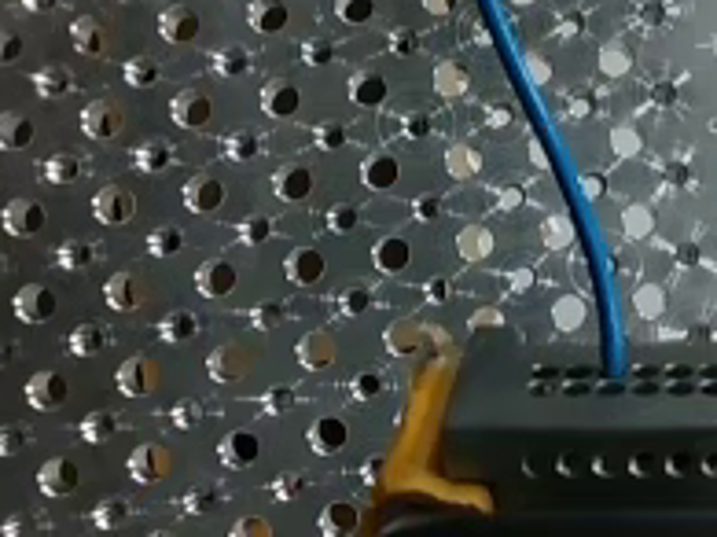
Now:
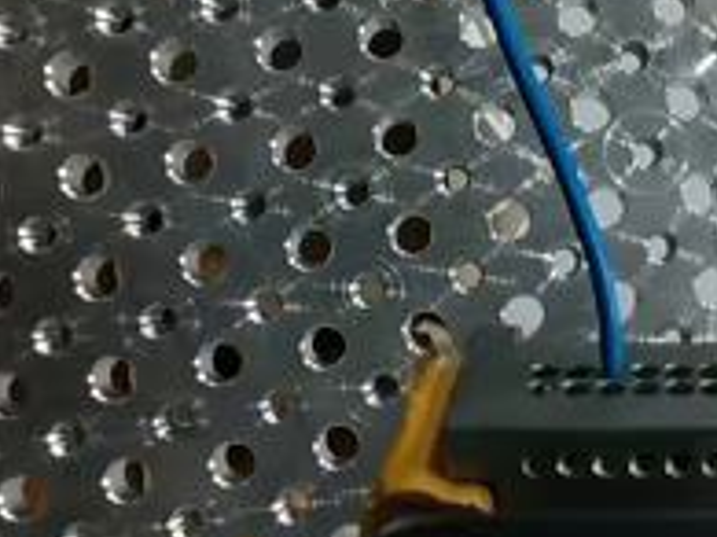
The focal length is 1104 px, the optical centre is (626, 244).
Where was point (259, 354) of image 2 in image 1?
[261, 356]
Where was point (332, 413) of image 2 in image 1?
[324, 407]
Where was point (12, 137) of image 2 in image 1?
[54, 172]
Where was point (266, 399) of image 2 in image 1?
[268, 393]
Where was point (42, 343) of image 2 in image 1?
[77, 346]
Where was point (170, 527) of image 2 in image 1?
[186, 502]
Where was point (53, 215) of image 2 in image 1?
[87, 237]
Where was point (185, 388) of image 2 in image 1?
[199, 384]
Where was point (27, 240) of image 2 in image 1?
[66, 259]
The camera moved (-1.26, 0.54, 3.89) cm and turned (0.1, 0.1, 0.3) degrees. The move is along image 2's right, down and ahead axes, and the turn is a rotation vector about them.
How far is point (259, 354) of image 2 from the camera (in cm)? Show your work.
Same point in image 1: (261, 356)
Lens distortion: small
Corrected for the turn = (261, 356) rotated by (-0.1, -0.1, -0.3) degrees = (259, 360)
Disparity in y = 360 - 354 = 6 px, too small to triangulate
Depth by eye ~ 21.9 cm
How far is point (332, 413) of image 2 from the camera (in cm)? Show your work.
Same point in image 1: (324, 407)
Lens distortion: small
Corrected for the turn = (324, 407) rotated by (-0.1, -0.1, -0.3) degrees = (323, 411)
Disparity in x = 323 - 332 = -9 px, too small to triangulate
Depth by eye ~ 22.0 cm
